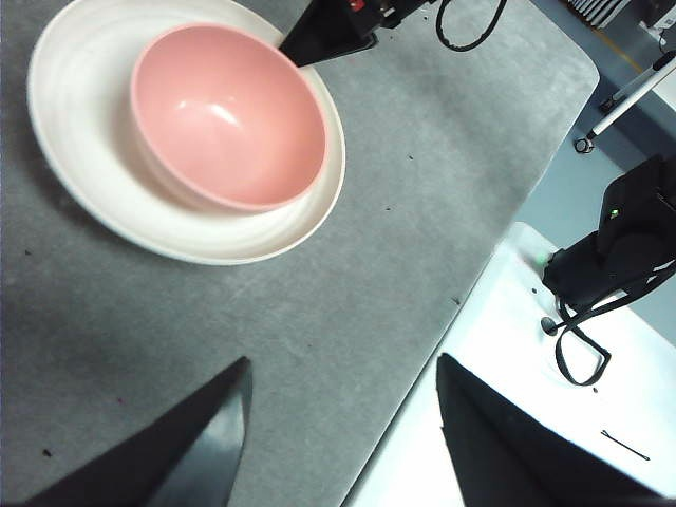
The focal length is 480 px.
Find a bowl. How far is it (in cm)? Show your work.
Pixel: (227, 117)
Edges: (133, 117), (321, 117)
Apparent size = 321 - 133 = 188 px
Real size ~ 14.1 cm
Depth = focal length * real size / apparent size = 480 * 14.1 / 188 = 36.0 cm
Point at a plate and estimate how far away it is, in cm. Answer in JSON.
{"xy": [96, 180], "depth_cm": 31.5}
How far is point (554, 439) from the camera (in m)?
0.08
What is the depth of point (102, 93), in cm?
34.2
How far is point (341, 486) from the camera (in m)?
0.32
